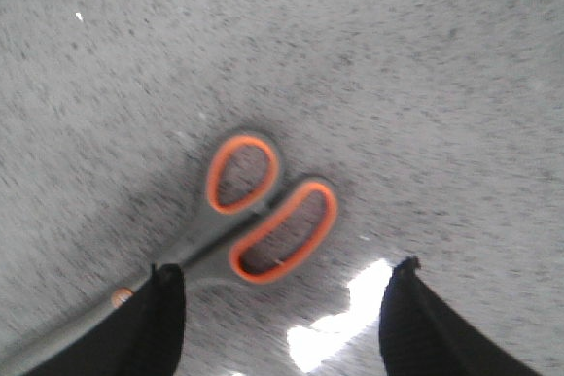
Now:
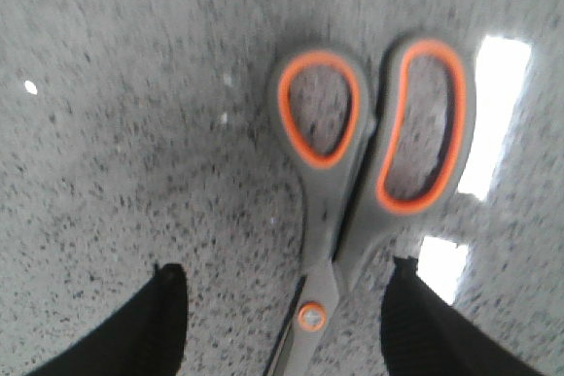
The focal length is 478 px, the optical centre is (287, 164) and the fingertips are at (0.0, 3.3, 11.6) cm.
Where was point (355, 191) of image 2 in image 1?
[219, 242]
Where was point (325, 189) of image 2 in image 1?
[202, 224]
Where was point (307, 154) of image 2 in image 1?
[211, 196]
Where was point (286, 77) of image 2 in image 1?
[237, 142]
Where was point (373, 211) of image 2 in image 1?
[221, 263]
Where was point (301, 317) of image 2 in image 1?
[115, 294]
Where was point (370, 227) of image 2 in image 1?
[212, 272]
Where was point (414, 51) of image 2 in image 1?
[317, 186]
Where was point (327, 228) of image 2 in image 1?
[185, 248]
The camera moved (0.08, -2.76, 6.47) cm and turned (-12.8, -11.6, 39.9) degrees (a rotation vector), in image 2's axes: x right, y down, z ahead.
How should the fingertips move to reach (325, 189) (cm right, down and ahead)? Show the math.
Match in image 1: (202, 224)
Lens distortion: small
Corrected for the turn = (202, 224) rotated by (12.8, 11.6, -39.9) degrees = (314, 132)
Disparity in y = 132 - 189 = -57 px
Pixels from centre = 132 - 164 = -32 px
Depth = (focal length × move down - pixels from centre × move ahead) / disparity = (478 × (-2.76) - (-32) × 6.47) / (-57) = (-1319.28 - (-207.04)) / (-57) = -1112.24 / (-57) = 19.5 cm
Right of the camera = (x - centre x) × depth / focal length = (325 - 287) × 19.5 / 478 = 1.6 cm
Down from the camera = (y - centre y) × depth / focal length = (189 - 164) × 19.5 / 478 = 1.0 cm
Offset = (right, down, depth) - fingertips = (1.6, 1.0, 19.5) - (0.0, 3.3, 11.6) = (1.6, -2.3, 7.9) cm
Between the fingers? no
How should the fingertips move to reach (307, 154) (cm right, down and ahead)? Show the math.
Match in image 1: (211, 196)
Lens distortion: small
Corrected for the turn = (211, 196) rotated by (12.8, 11.6, -39.9) degrees = (303, 106)
Disparity in y = 106 - 154 = -48 px
Pixels from centre = 106 - 164 = -58 px
Depth = (focal length × move down - pixels from centre × move ahead) / disparity = (478 × (-2.76) - (-58) × 6.47) / (-48) = (-1319.28 - (-375.26)) / (-48) = -944.02 / (-48) = 19.7 cm
Right of the camera = (x - centre x) × depth / focal length = (307 - 287) × 19.7 / 478 = 0.8 cm
Down from the camera = (y - centre y) × depth / focal length = (154 - 164) × 19.7 / 478 = -0.4 cm
Offset = (right, down, depth) - fingertips = (0.8, -0.4, 19.7) - (0.0, 3.3, 11.6) = (0.8, -3.7, 8.1) cm
Between the fingers? no
